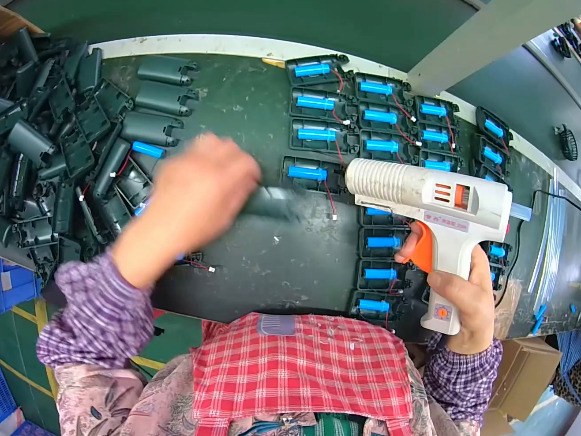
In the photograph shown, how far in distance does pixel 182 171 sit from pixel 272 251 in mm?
185

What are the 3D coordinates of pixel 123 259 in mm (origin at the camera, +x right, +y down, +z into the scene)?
(-152, 36, 213)

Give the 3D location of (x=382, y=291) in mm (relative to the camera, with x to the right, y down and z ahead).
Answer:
(140, 107, 380)

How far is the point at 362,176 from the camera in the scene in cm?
26.7

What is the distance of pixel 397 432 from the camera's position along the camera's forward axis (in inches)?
7.05

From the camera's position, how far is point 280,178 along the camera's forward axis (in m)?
0.363

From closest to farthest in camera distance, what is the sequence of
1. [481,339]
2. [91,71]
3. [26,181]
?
[481,339] < [26,181] < [91,71]

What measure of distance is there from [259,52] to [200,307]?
1.298 ft

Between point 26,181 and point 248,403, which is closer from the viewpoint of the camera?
point 248,403

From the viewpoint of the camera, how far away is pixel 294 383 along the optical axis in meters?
0.212

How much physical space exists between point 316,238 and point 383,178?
0.153 meters

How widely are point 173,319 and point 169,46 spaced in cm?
104.0

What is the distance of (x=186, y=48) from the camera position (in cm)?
34.9

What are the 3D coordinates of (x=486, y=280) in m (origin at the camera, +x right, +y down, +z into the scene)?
(0.201, 0.056, 0.218)

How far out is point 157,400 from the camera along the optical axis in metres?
0.174

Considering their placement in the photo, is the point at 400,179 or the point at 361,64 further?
the point at 361,64

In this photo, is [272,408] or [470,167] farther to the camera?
[470,167]

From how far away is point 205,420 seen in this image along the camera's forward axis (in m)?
0.169

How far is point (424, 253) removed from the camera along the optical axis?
0.253 meters

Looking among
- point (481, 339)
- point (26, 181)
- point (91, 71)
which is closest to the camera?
point (481, 339)

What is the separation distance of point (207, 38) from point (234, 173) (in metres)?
0.287

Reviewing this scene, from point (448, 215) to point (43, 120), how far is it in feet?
1.839

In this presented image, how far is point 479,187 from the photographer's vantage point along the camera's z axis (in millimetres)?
188
